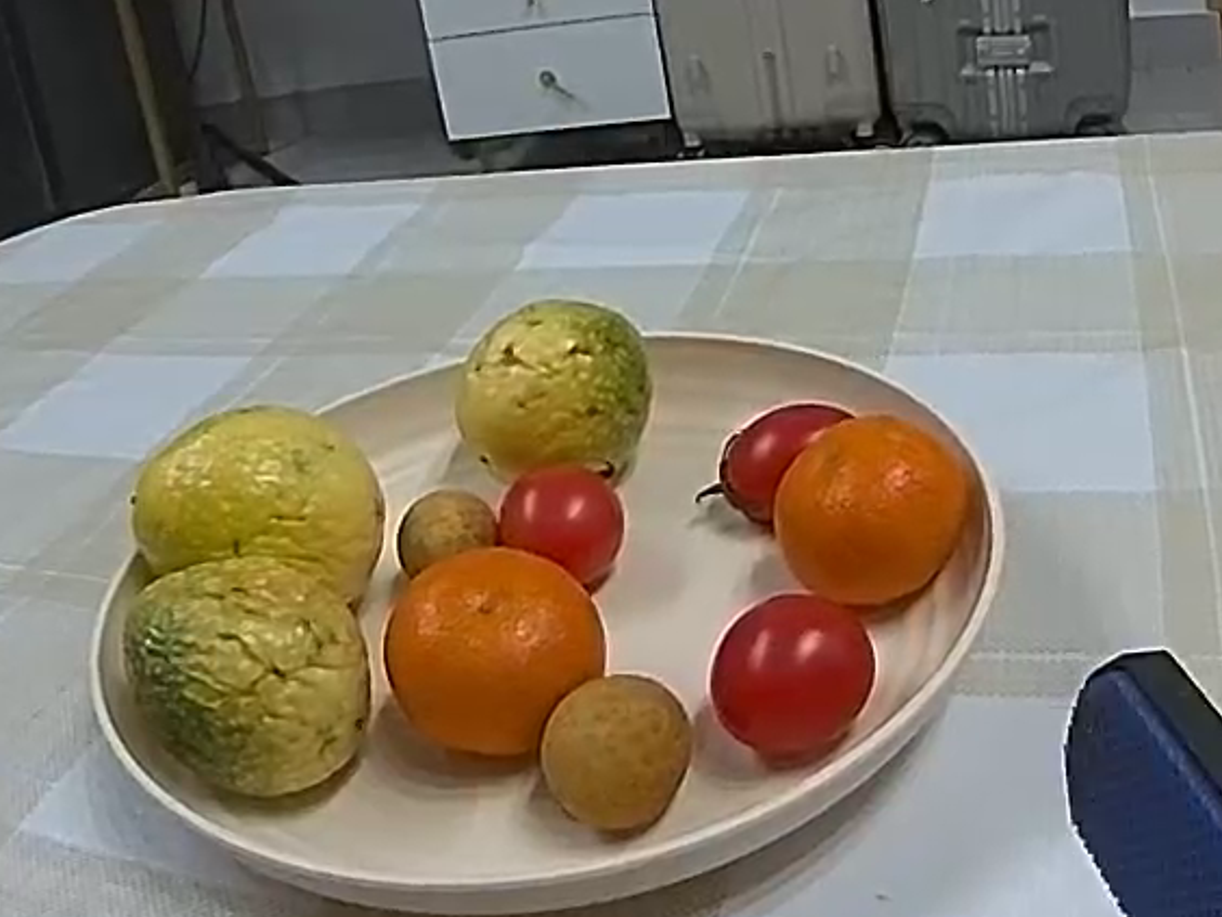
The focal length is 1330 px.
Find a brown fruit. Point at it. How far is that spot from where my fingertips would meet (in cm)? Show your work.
Where the fingertips would meet: pixel (533, 667), depth ≈ 12.9 cm
Brown fruit: pixel (622, 731), depth ≈ 22.3 cm
Ahead = object depth − fingertip depth = 22.3 − 12.9 = 9.4 cm
Right of the fingertips ≈ 1.6 cm
Down from the fingertips ≈ 3.8 cm
Total distance = √(ahead² + right² + down²) = √(9.4² + 1.6² + 3.8²) = 10.3 cm
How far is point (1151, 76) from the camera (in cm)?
202.3
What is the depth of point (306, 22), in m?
2.411
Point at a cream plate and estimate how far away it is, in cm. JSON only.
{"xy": [417, 829], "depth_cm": 24.0}
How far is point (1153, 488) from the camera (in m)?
0.296
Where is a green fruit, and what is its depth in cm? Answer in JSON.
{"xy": [237, 653], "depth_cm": 23.7}
